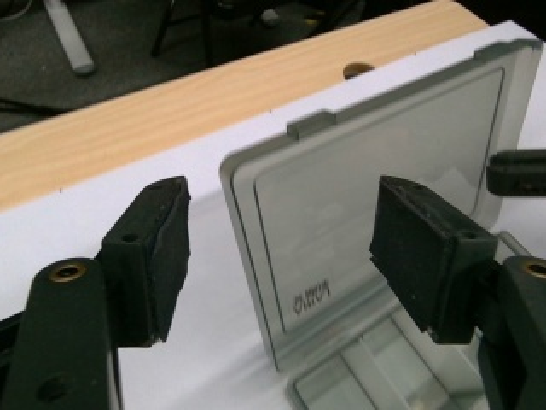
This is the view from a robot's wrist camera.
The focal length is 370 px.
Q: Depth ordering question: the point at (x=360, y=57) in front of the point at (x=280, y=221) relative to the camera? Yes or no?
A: no
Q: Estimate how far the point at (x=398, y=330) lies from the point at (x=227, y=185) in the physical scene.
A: 18.8 centimeters
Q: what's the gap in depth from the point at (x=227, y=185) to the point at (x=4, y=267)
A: 10.1 centimeters
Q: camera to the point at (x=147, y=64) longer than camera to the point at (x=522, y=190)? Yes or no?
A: yes
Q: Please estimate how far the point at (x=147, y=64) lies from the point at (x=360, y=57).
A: 103.6 centimeters
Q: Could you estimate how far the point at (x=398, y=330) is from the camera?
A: 26.7 centimeters
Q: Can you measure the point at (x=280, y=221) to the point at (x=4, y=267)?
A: 20.8 centimeters
